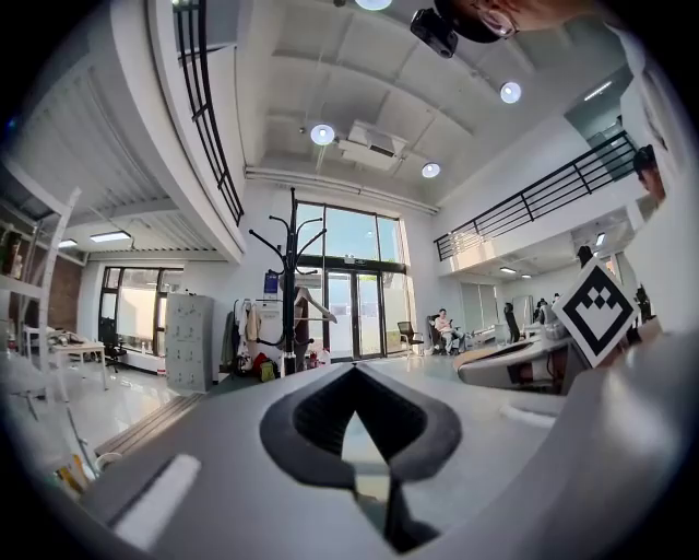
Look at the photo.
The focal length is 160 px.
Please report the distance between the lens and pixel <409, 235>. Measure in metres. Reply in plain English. Measured from the camera, pixel <409, 235> is 4.80m away.
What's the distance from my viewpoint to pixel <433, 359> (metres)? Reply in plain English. From the viewpoint of this photo, pixel <433, 359> is 3.50m away.
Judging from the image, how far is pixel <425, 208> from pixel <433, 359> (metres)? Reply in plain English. The Euclidean distance from pixel <425, 208> to pixel <433, 359> measures 4.52m.
